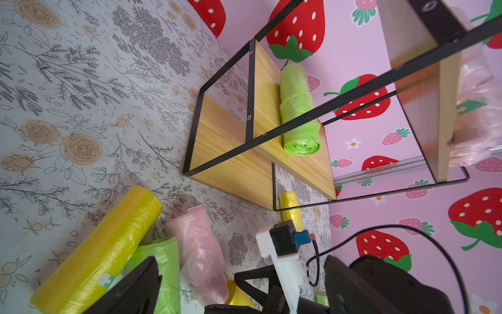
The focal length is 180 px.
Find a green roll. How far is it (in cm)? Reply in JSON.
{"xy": [302, 140], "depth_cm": 24.4}
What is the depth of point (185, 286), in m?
0.274
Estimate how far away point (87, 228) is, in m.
0.215
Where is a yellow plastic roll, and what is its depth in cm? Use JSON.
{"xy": [79, 282], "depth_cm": 17.0}
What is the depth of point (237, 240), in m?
0.374
